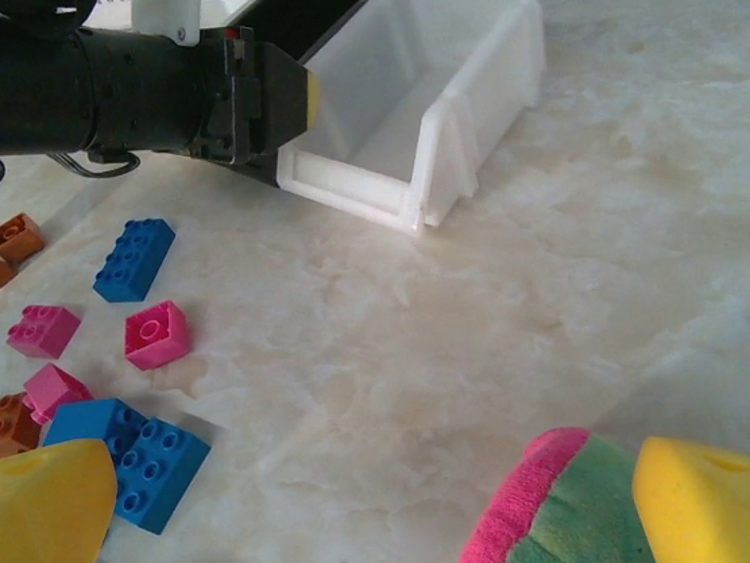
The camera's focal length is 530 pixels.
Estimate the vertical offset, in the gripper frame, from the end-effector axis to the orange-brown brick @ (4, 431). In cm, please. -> Go 14.8 centimeters down.
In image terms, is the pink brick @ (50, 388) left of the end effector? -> yes
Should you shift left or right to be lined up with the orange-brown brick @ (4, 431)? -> Looks like left.
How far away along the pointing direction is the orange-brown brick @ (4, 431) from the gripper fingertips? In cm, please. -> It's 16.6 centimeters.
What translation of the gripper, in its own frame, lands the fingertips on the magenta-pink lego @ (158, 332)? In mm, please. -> You'd move 130 millimeters left, 105 millimeters down and 205 millimeters forward.
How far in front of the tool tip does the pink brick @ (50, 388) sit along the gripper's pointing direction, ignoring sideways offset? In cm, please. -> Approx. 17.5 centimeters.
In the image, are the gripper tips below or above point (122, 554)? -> In the image, the gripper tips are above point (122, 554).
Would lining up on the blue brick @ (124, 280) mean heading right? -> no
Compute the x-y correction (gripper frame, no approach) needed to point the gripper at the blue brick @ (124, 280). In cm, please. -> The sideways and vertical offset from the gripper's axis to the blue brick @ (124, 280) is 17.1 centimeters left and 9.6 centimeters down.
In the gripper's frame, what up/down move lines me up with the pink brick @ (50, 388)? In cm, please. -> The gripper's vertical error to the pink brick @ (50, 388), expressed in its own frame, is 12.4 centimeters down.
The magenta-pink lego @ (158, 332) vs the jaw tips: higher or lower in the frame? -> The magenta-pink lego @ (158, 332) is higher in the frame.
